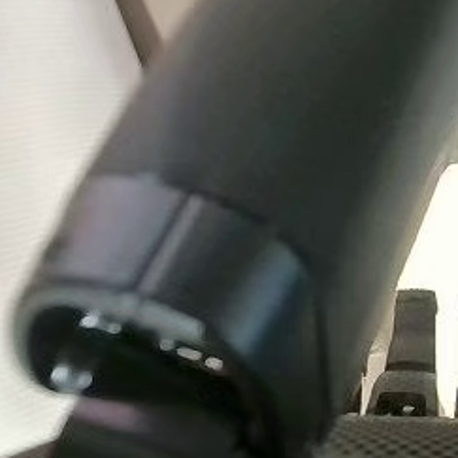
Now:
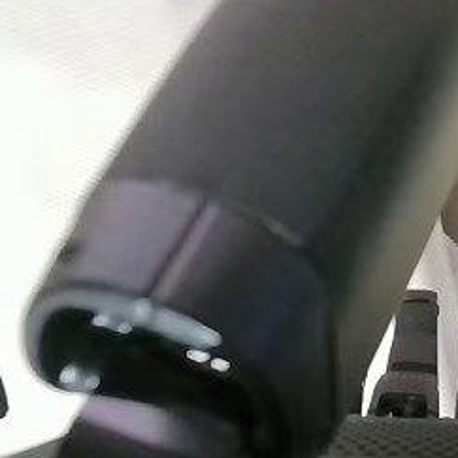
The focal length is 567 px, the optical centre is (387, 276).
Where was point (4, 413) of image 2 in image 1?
out of view
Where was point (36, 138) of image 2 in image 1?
out of view
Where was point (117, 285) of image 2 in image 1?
on the gripper
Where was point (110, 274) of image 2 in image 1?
on the gripper
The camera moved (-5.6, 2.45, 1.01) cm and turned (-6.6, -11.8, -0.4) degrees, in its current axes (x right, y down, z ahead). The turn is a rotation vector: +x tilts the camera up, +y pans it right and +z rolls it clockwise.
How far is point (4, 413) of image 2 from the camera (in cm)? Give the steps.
Same point in image 1: out of view, so can't triangulate
Depth ≈ 35.9 cm
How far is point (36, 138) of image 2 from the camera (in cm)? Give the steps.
Same point in image 1: out of view, so can't triangulate
Depth ≈ 31.5 cm
